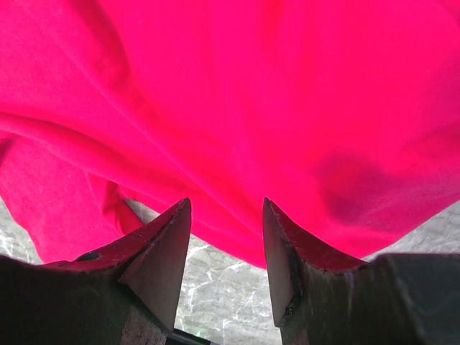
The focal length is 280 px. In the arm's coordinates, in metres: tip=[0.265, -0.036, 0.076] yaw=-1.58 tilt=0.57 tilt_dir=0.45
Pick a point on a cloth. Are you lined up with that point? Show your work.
Cloth: pixel (315, 106)
Spot straight below the gripper: (250, 169)
Error right in the image ≈ 0.040 m
Error up in the image ≈ 0.045 m
Image right, in the arm's axes = (cos(yaw), sin(yaw)) = (cos(-1.58), sin(-1.58)) = (-0.009, -1.000)
Image up, in the arm's axes = (-sin(yaw), cos(yaw)) = (1.000, -0.009)
Move = error right × image right + error up × image up = 0.040 × (-0.009, -1.000) + 0.045 × (1.000, -0.009) = (0.045, -0.040) m
New position = tip + move = (0.265, -0.036) + (0.045, -0.040) = (0.310, -0.076) m
Length of the move = √(0.045² + (-0.040)²) = 0.060 m
Lined up (within 0.02 m)? 0.060 ≥ 0.02, so no
